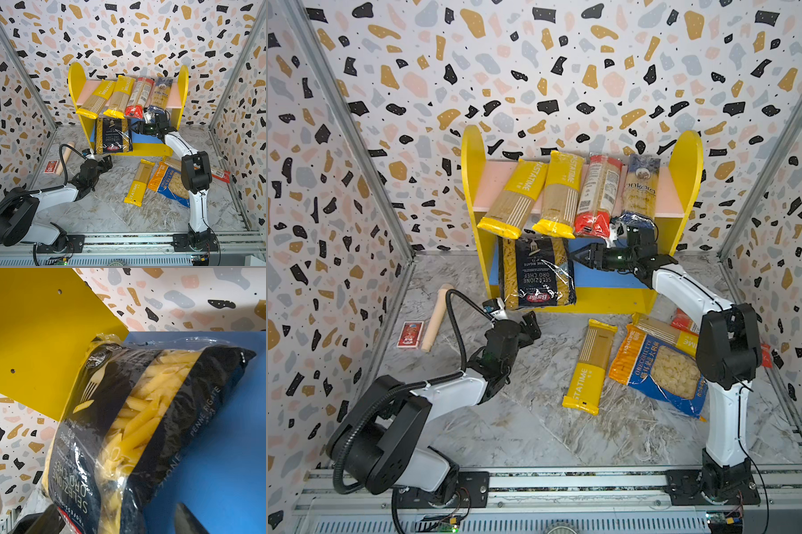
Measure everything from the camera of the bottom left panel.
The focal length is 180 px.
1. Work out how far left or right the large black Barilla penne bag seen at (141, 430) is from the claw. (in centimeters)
2.0 cm right
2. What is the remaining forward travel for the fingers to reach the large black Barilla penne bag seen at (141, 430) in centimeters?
Around 5.1 cm
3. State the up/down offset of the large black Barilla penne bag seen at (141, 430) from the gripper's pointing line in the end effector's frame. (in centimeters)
1.3 cm up
